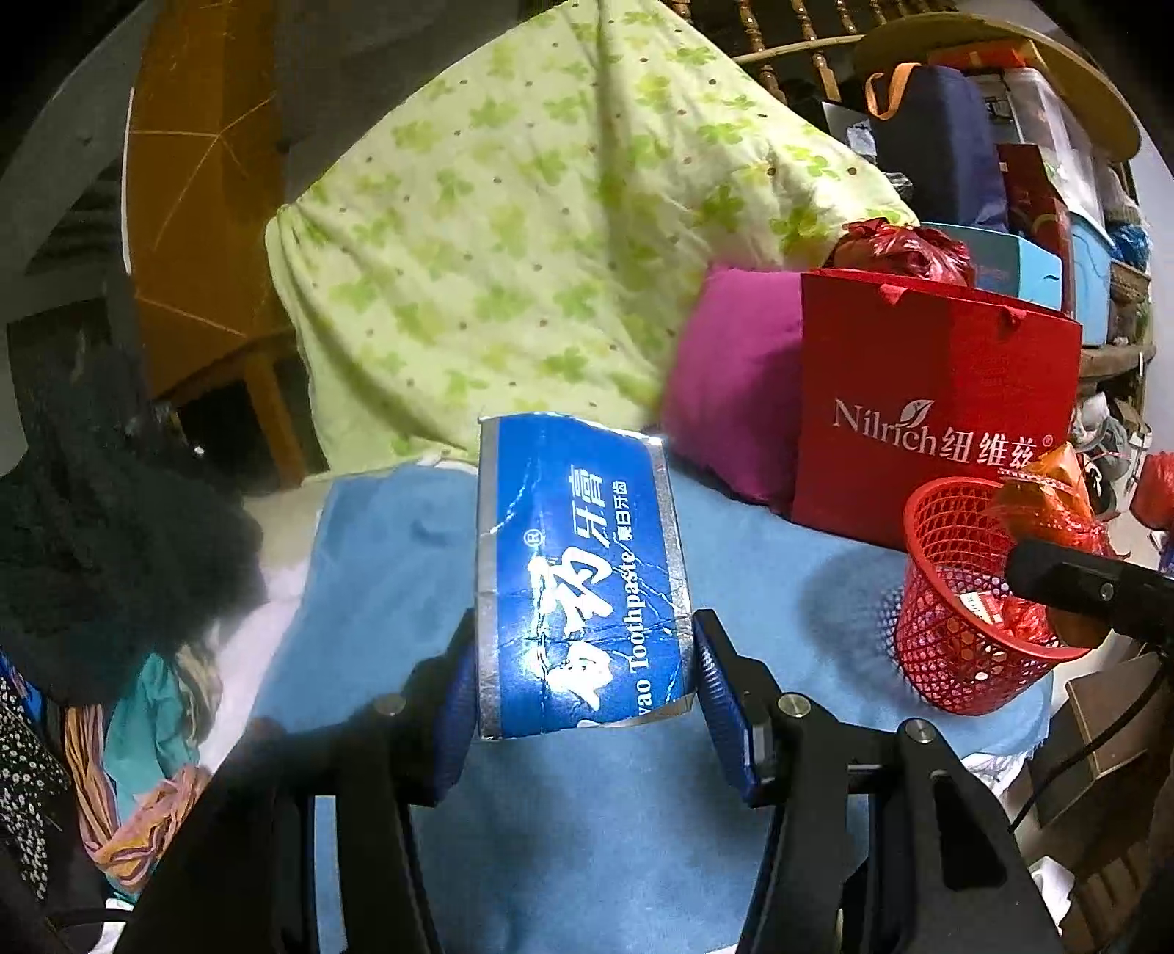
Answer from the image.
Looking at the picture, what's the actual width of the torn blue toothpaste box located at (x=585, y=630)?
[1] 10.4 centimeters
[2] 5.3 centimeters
2

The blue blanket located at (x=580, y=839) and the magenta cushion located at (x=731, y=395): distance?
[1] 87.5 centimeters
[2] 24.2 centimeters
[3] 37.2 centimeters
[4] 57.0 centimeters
4

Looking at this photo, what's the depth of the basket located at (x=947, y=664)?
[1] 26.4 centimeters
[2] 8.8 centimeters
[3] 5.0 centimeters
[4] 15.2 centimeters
1

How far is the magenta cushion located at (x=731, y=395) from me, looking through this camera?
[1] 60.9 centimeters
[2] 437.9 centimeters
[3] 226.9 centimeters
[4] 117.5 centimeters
1

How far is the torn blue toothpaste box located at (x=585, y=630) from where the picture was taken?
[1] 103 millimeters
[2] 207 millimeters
1

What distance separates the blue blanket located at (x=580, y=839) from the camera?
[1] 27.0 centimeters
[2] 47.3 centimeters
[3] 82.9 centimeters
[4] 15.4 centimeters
1

